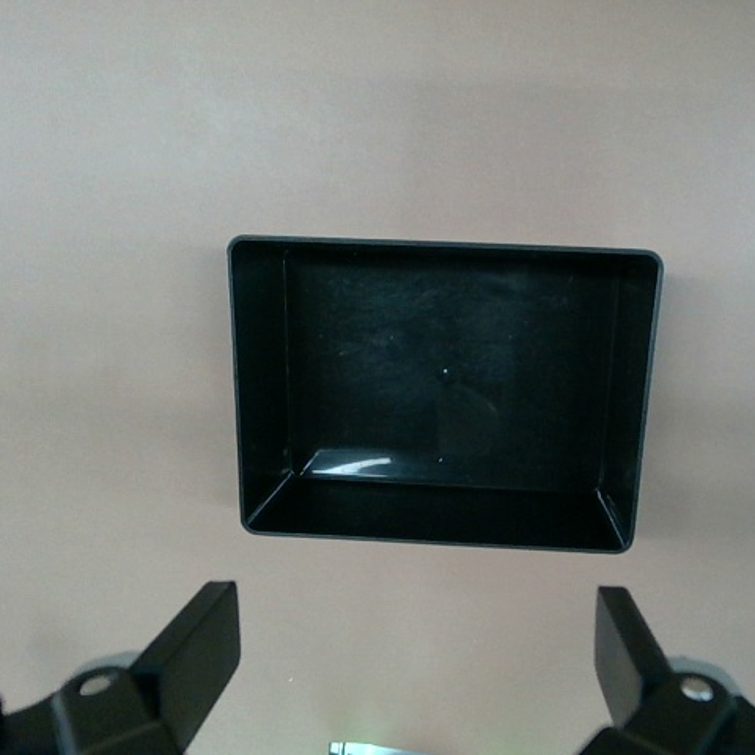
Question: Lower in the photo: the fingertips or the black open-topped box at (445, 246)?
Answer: The fingertips.

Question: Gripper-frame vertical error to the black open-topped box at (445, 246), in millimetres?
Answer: Up by 127 millimetres.

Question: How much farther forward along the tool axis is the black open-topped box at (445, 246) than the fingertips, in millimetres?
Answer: 327 millimetres.

